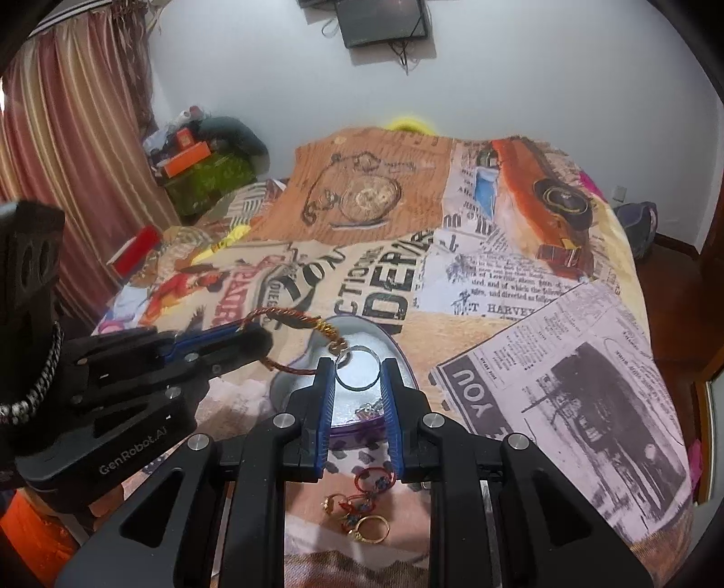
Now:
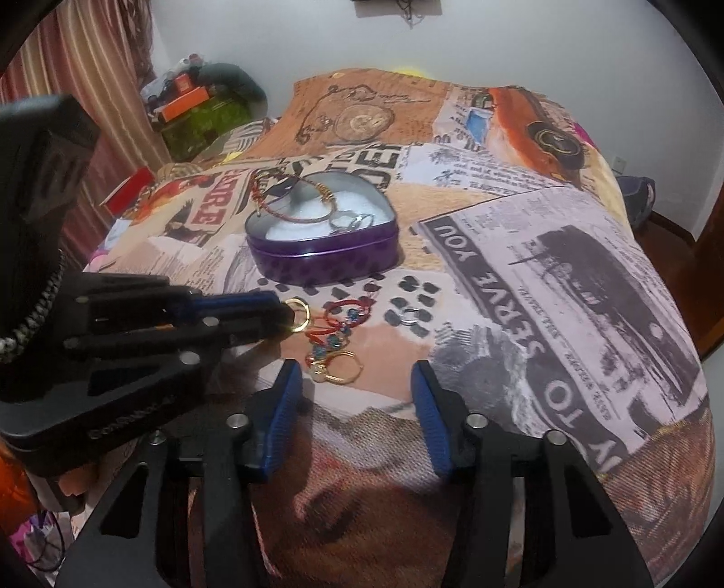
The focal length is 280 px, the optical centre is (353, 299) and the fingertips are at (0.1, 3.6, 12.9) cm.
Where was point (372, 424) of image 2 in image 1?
[399, 573]
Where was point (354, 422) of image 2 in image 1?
[385, 572]
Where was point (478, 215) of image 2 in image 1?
[496, 350]
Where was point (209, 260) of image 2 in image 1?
[235, 410]
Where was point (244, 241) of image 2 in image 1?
[266, 394]
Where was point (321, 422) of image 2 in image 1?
[360, 574]
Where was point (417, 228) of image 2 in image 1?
[436, 375]
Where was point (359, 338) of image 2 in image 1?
[386, 503]
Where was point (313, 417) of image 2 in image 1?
[353, 571]
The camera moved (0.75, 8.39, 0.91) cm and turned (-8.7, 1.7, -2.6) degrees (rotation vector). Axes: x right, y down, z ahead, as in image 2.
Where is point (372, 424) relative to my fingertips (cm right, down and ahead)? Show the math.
Match in image 1: (399, 573)
Lens distortion: too large to triangulate
Depth by eye ≈ 11.1 cm
Right of the camera ≈ 0.8 cm
Down from the camera ≈ 5.3 cm
Offset = (right, down, depth) − fingertips = (0.8, 5.3, 11.1) − (0.1, 3.6, 12.9) = (0.7, 1.7, -1.8) cm
Would the fingertips close on that exact spot? maybe
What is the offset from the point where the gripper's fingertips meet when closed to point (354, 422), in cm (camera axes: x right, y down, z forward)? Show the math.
Match in image 1: (385, 572)
Lens distortion: too large to triangulate
Depth by eye ≈ 11.2 cm
Right of the camera ≈ 0.0 cm
Down from the camera ≈ 5.3 cm
Offset = (right, down, depth) − fingertips = (0.0, 5.3, 11.2) − (0.1, 3.6, 12.9) = (-0.1, 1.7, -1.7) cm
Would the fingertips close on that exact spot? maybe
